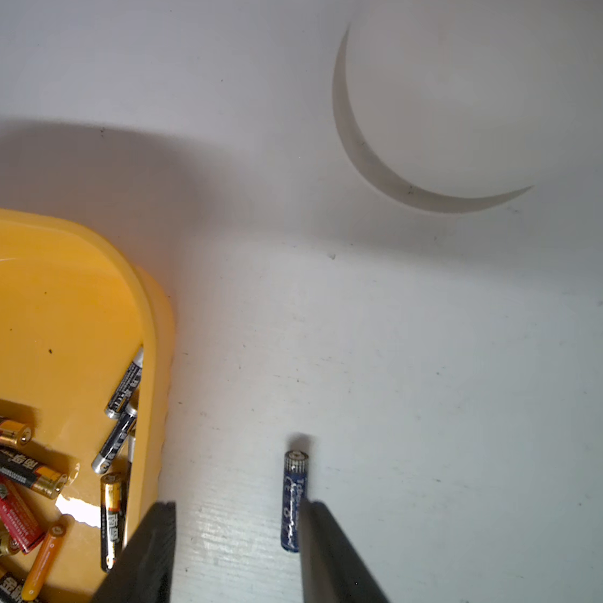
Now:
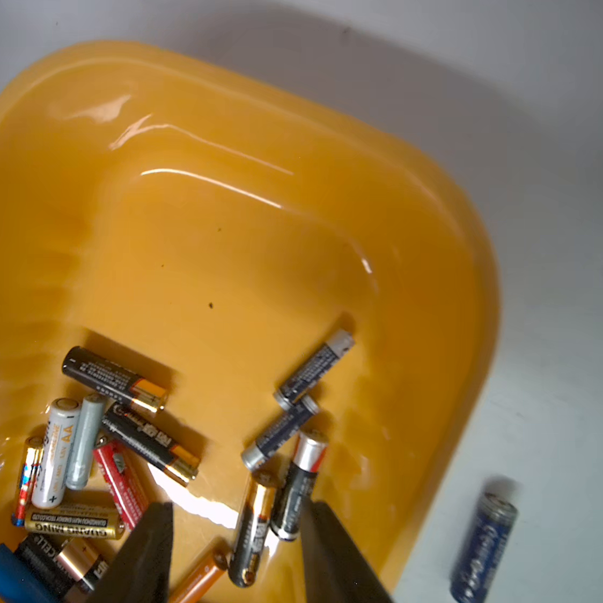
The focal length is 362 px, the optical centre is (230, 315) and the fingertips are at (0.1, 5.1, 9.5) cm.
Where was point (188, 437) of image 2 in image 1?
[53, 458]
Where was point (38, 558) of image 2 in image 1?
out of view
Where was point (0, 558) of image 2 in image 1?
out of view
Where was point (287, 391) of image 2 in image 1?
[112, 404]
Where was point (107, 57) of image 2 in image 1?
out of view
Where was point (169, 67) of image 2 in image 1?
out of view
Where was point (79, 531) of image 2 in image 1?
out of view
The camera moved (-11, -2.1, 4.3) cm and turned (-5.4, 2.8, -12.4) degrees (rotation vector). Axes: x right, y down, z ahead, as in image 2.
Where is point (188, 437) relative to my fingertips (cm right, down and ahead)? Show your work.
In image 1: (53, 458)
Lens distortion: small
With the camera's turn undone = (53, 458) rotated by (5.4, -2.8, 12.4) degrees = (13, 381)
Shift in x = 13 - 188 = -175 px
Pixels from centre = 13 - 230 = -217 px
Depth = (focal length * move right - pixels from centre * move ahead) / shift = (362 * (-11) - (-217) * 4.3) / (-175) = (-3982 - (-933.1)) / (-175) = -3048.9 / (-175) = 17.4 cm
Right of the camera ~ -2.1 cm
Down from the camera ~ 5.5 cm
Offset = (right, down, depth) - fingertips = (-2.1, 5.5, 17.4) - (0.1, 5.1, 9.5) = (-2.2, 0.4, 7.9) cm
Between the fingers? no
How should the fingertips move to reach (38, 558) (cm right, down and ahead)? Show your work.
In image 1: out of view, so can't triangulate
Estimated depth ~ 18.1 cm
Right of the camera ~ -9.7 cm
Down from the camera ~ 11.4 cm
Offset = (right, down, depth) - fingertips = (-9.7, 11.4, 18.1) - (0.1, 5.1, 9.5) = (-9.8, 6.3, 8.6) cm
Between the fingers? no
